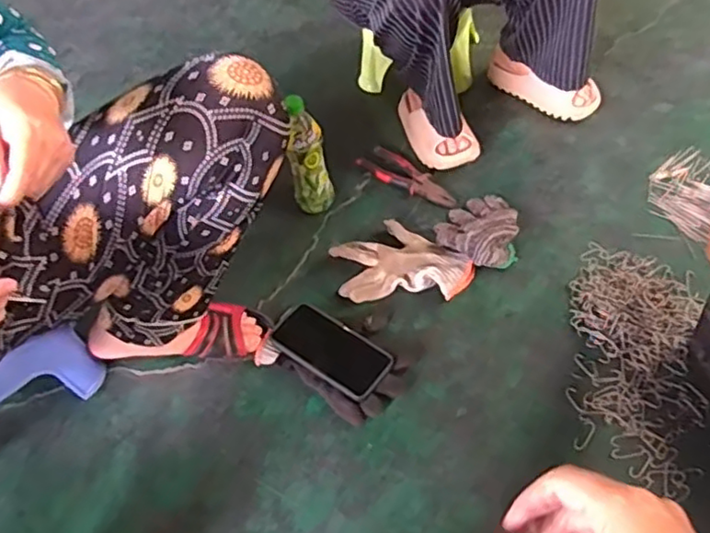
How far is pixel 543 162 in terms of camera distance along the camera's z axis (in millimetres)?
1131

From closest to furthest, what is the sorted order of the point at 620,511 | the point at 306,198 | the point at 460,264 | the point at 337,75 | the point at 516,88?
the point at 620,511, the point at 460,264, the point at 306,198, the point at 516,88, the point at 337,75

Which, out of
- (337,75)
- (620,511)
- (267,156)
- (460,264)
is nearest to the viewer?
(620,511)

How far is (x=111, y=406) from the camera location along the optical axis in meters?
0.941

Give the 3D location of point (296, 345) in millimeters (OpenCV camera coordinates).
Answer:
(-91, 128, 1064)

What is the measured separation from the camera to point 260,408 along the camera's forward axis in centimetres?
90.0

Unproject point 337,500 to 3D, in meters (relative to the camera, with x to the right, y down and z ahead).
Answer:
(-0.018, 0.289, 0.807)

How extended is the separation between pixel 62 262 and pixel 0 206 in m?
0.220

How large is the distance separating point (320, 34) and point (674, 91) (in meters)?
0.787

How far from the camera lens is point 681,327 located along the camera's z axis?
0.888 metres

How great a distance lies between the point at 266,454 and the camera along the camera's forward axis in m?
0.857

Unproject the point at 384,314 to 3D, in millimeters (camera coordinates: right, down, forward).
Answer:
(48, 71, 966)

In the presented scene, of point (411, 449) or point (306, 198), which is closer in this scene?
point (411, 449)

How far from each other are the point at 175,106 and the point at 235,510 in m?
0.488

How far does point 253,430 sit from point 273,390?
0.060m

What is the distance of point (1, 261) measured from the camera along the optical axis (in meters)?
0.709

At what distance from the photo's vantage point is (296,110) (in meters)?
0.992

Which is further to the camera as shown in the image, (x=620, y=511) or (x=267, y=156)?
(x=267, y=156)

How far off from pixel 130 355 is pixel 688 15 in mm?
1326

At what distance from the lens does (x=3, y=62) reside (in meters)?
0.637

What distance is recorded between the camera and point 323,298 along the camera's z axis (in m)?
1.002

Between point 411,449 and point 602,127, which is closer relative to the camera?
point 411,449

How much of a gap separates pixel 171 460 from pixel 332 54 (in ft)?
3.090
